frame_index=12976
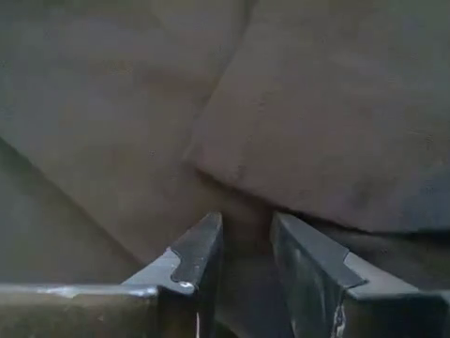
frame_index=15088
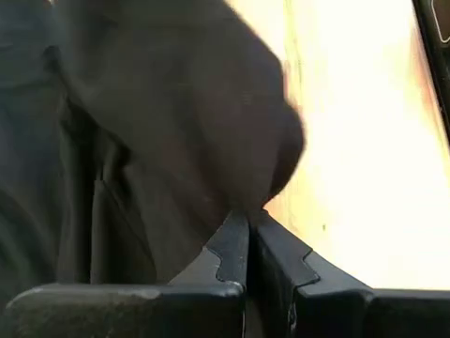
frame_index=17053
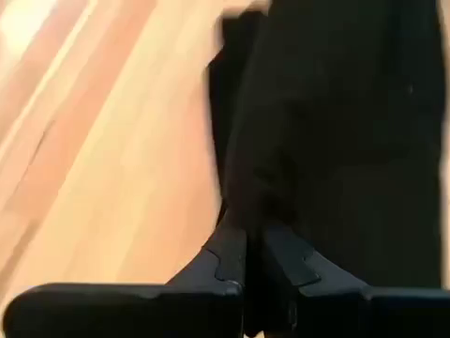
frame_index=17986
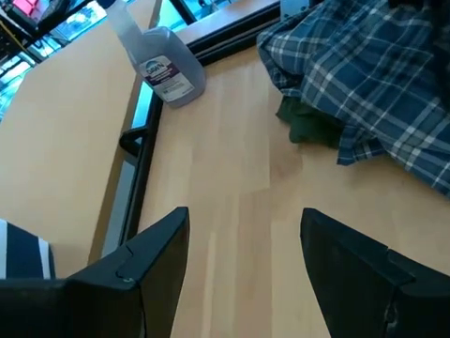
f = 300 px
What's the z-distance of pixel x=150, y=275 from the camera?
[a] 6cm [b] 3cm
a
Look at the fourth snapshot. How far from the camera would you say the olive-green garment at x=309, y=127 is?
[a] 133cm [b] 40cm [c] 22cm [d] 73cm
b
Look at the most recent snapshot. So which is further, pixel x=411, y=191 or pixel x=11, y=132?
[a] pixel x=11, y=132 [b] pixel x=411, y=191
a
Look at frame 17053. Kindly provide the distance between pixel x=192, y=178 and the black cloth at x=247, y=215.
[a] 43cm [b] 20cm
b
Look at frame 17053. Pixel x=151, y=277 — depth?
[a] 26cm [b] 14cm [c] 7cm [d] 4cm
a
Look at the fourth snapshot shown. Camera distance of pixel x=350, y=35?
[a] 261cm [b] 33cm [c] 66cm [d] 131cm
b
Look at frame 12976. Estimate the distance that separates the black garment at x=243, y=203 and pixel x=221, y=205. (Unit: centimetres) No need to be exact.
1cm.
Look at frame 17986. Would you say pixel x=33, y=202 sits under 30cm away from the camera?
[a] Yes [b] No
b
